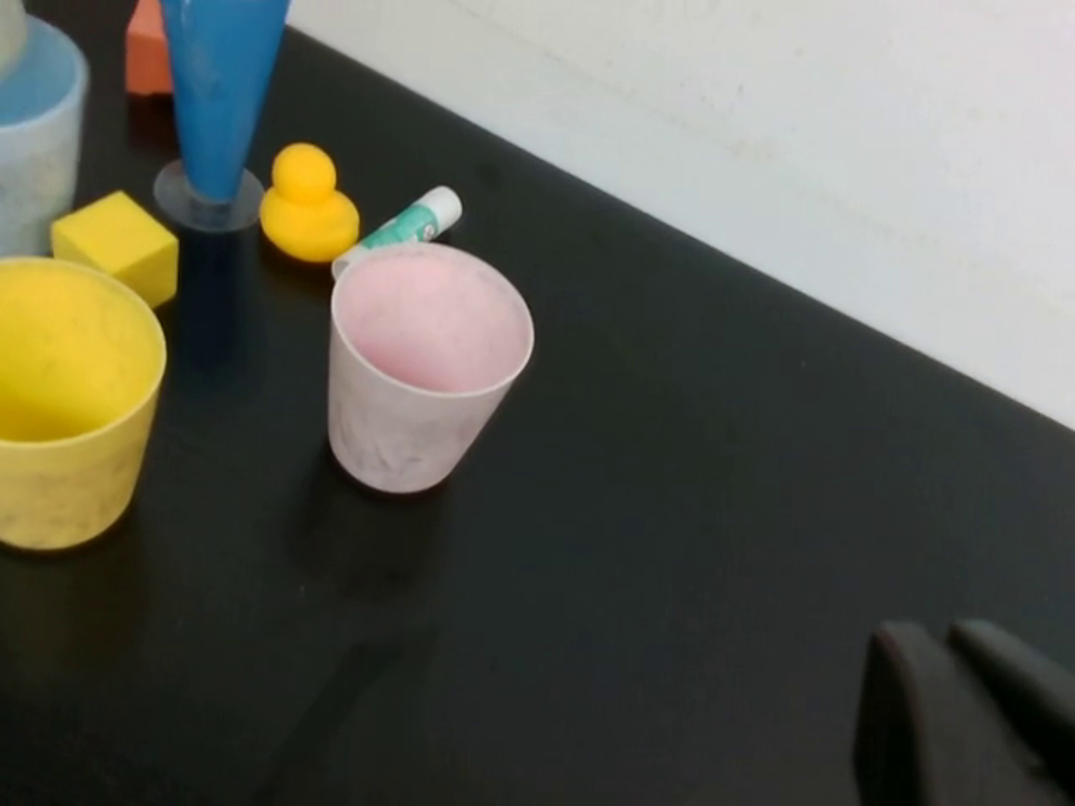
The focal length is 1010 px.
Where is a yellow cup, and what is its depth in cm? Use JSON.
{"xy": [84, 356], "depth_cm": 40.1}
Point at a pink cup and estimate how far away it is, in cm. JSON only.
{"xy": [430, 348], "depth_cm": 46.5}
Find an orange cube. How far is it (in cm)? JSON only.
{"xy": [146, 46], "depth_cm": 56.0}
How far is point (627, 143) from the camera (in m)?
0.66
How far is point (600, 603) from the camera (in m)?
0.46
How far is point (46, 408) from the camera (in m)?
0.42
